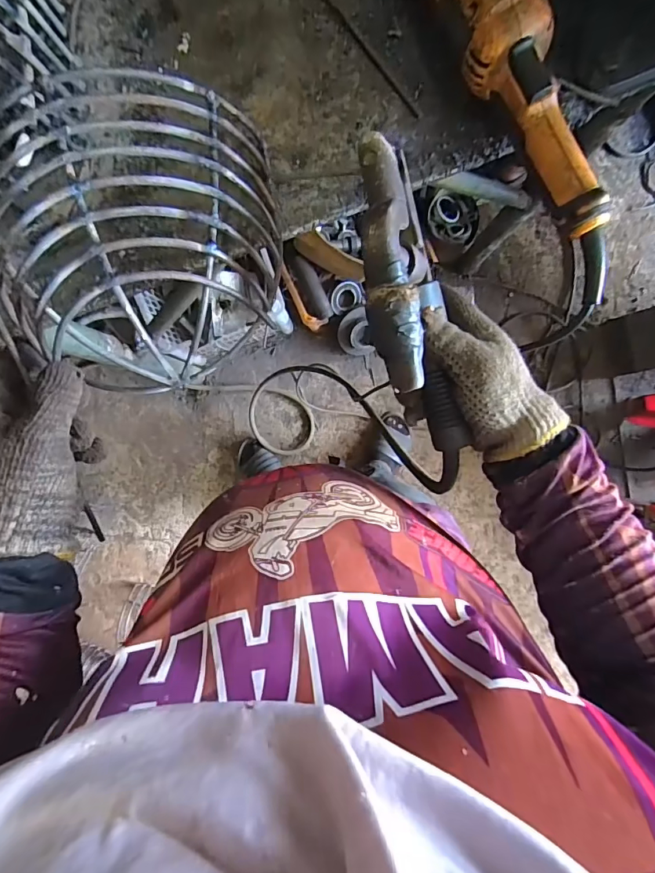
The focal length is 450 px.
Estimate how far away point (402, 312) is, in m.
0.294
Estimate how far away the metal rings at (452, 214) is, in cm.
114.5
